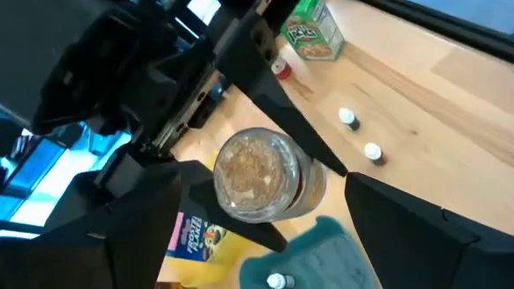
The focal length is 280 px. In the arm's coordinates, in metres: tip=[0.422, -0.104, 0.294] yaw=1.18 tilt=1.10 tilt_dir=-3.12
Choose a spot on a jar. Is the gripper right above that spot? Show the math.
Jar: at (259, 179)
Spot straight below the gripper: (268, 187)
Error right in the image: about -0.004 m
Error up in the image: about 0.004 m
Image right, in the arm's axes = (cos(yaw), sin(yaw)) = (cos(1.18), sin(1.18)) = (0.381, 0.925)
Image up, in the arm's axes = (-sin(yaw), cos(yaw)) = (-0.925, 0.381)
Move = error right * image right + error up * image up = -0.004 * (0.381, 0.925) + 0.004 * (-0.925, 0.381) = (-0.005, -0.002) m
Goal = tip + move = (0.422, -0.104) + (-0.005, -0.002) = (0.417, -0.106) m
Length of the move = sqrt((-0.005)^2 + (-0.002)^2) = 0.005 m
Lined up (within 0.02 m)? 0.005 < 0.02, so yes
